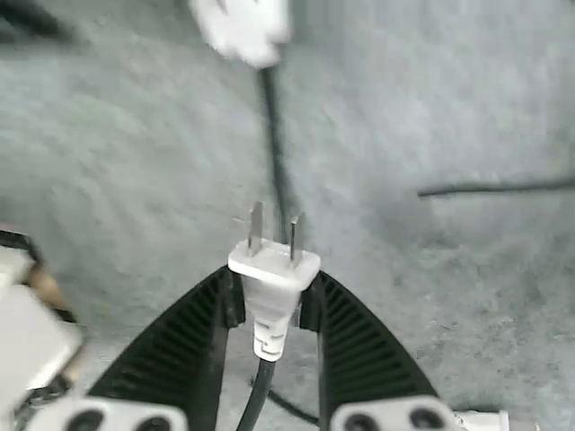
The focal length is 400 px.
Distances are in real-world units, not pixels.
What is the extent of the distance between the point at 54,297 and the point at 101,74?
0.136 m

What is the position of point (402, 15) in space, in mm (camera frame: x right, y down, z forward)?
(40, -74, 151)

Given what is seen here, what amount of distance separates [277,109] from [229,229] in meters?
0.066

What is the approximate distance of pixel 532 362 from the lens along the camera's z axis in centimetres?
22.6

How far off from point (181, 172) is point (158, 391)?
127 mm

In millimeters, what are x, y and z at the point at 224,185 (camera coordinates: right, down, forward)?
(-34, -14, 192)

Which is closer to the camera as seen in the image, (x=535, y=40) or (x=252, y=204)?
(x=535, y=40)

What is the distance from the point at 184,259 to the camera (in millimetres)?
215

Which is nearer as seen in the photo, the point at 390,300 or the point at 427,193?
the point at 427,193

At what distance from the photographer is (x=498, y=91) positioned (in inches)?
6.33

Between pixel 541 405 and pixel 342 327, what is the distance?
21.6 cm

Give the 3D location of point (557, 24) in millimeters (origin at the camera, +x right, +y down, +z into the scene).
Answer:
(96, -70, 148)

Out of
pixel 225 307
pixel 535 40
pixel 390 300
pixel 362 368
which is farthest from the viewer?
pixel 390 300

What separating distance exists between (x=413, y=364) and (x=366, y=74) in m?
0.117

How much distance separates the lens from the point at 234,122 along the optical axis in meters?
0.177

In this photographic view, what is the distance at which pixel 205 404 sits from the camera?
8.2 cm

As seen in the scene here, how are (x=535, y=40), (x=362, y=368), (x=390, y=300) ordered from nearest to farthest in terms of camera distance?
(x=362, y=368) → (x=535, y=40) → (x=390, y=300)

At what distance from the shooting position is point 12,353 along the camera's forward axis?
0.656 feet

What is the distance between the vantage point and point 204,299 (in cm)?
10.6

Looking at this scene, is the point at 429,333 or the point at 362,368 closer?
the point at 362,368

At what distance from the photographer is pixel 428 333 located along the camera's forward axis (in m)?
0.223

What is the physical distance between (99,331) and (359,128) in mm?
194

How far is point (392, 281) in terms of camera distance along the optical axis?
8.24 inches
